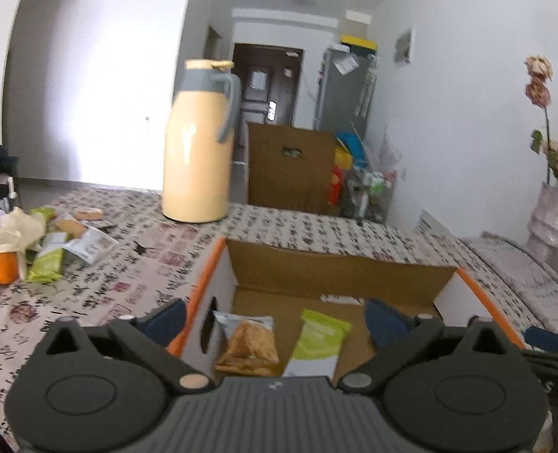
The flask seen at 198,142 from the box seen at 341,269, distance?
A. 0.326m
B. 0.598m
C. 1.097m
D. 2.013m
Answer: A.
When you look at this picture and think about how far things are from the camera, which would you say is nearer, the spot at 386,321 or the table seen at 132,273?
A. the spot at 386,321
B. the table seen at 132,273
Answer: A.
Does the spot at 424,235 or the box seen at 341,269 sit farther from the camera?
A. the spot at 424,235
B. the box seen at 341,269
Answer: A.
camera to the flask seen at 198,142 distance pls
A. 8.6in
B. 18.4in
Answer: B.
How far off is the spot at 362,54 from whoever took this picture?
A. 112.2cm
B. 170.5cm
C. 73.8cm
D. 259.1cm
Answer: D.
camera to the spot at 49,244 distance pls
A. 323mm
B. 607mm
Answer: A.
